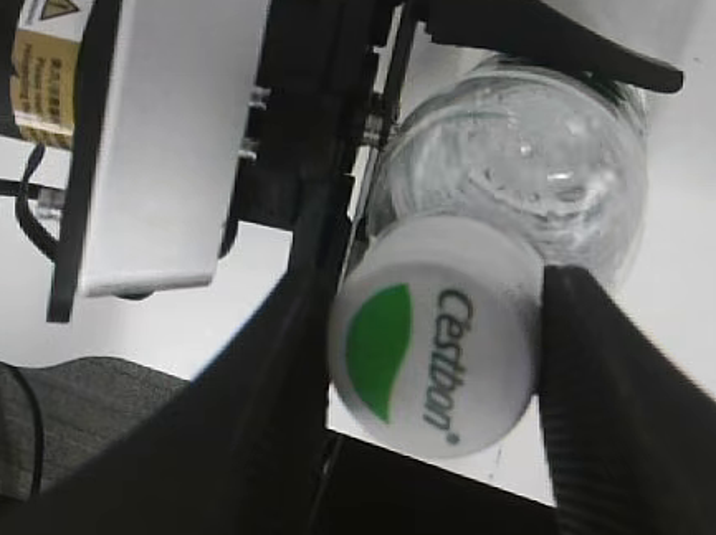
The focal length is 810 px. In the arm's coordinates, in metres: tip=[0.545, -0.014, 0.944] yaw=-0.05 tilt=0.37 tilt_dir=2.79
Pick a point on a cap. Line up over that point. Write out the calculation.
Cap: pixel (437, 332)
Spot straight below the gripper: (437, 329)
Offset right in the picture: about 0.004 m
Offset up in the picture: about 0.007 m
Picture right, in the arm's axes = (cos(yaw), sin(yaw)) = (cos(-0.05), sin(-0.05)) = (0.999, -0.050)
Picture up, in the arm's axes = (-sin(yaw), cos(yaw)) = (0.050, 0.999)
Move = offset right * picture right + offset up * picture up = 0.004 * (0.999, -0.050) + 0.007 * (0.050, 0.999) = (0.004, 0.007) m
Target = tip + move = (0.545, -0.014) + (0.004, 0.007) = (0.549, -0.007) m
Distance to move = sqrt(0.004^2 + 0.007^2) = 0.008 m
Lined up before moving (within 0.02 m)? 0.008 < 0.02, so yes
